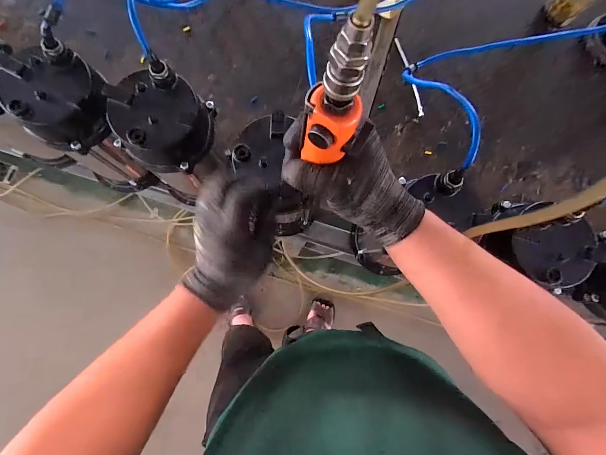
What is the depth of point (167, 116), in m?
0.373
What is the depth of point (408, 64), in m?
0.699
